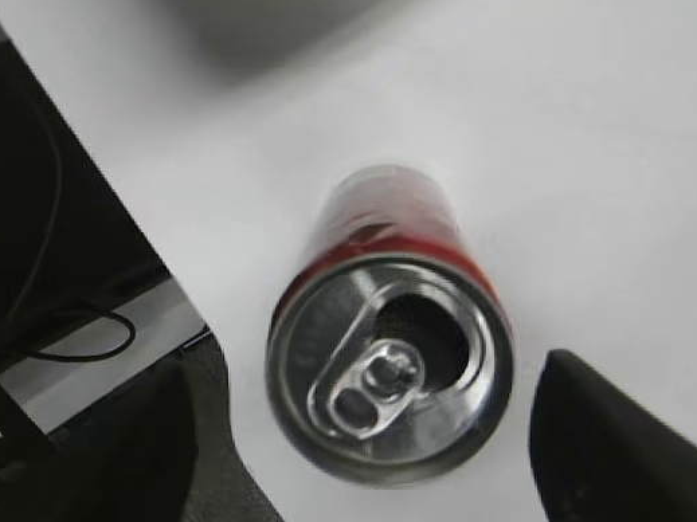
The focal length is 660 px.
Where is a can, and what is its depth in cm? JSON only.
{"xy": [390, 349], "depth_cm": 14.1}
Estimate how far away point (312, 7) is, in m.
0.253
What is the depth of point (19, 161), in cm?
41.4
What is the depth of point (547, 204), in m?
0.270
